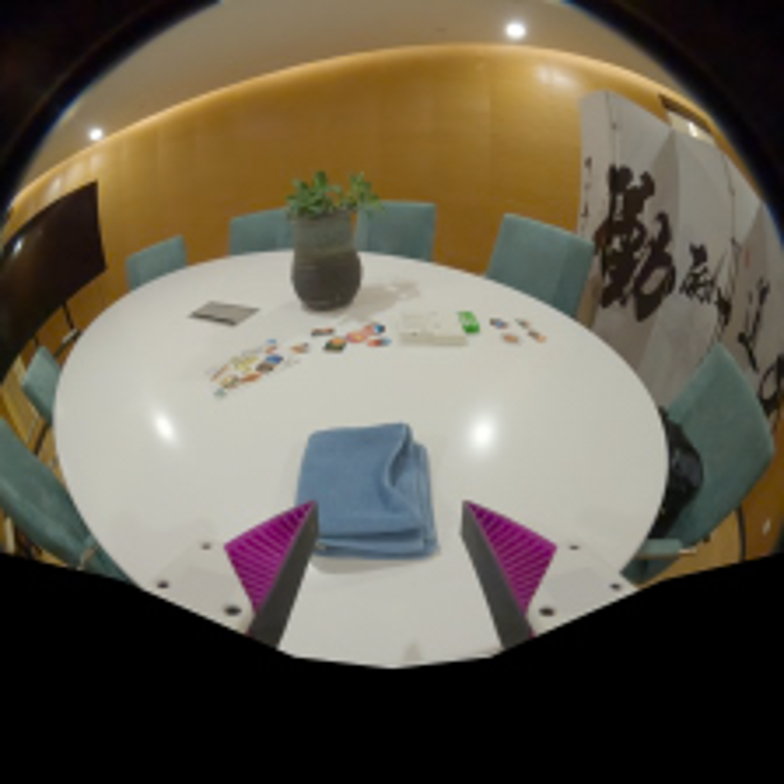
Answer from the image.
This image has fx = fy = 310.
Grasp planning: width of the blue towel?
A: 6.7 inches
B: 4.7 inches
A
Depth estimate for the blue towel, please.
A: 9.5 inches
B: 15.1 inches
B
Now find how far the potted plant at (327, 271) is from the blue towel at (369, 484).
A: 11.4 inches
B: 2.8 inches
C: 5.7 inches
D: 22.9 inches
D
Depth reading at the potted plant?
A: 64.2 inches
B: 29.4 inches
B
